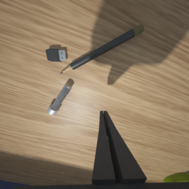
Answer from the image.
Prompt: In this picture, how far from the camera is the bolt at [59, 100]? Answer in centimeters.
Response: 13.3 centimeters.

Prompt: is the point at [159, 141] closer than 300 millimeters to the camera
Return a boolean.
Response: True

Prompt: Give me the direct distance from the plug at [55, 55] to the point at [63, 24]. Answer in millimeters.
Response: 40 millimeters.

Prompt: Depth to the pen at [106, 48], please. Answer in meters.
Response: 0.104 meters.

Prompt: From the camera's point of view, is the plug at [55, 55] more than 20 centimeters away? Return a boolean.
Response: False

